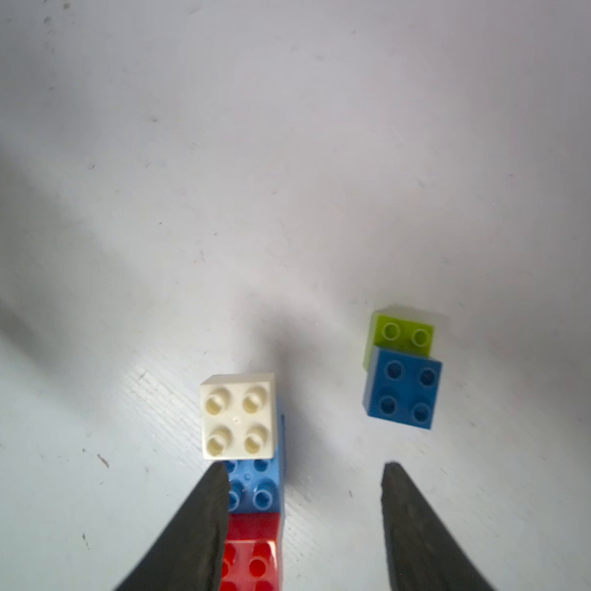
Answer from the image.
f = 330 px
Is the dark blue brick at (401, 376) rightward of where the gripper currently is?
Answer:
Yes
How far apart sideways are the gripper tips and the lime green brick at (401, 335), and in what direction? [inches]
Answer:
Laterally, the lime green brick at (401, 335) lies away from the gripper tips by 2.2 in right.
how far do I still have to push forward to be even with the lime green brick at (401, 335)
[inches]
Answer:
The forward offset of the lime green brick at (401, 335) from the gripper's fingertips along the gripper's pointing direction is 3.6 in.
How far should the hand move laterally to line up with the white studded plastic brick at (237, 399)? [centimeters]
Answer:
The left/right gap between the gripper fingers and the white studded plastic brick at (237, 399) measures 2.7 cm left.
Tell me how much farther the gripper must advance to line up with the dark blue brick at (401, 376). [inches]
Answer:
The fingertips would come level with the dark blue brick at (401, 376) after a forward move of 2.5 in.
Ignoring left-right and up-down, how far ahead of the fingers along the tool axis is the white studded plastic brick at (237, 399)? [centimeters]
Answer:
The approach-axis offset between the TCP and the white studded plastic brick at (237, 399) is 4.8 cm.
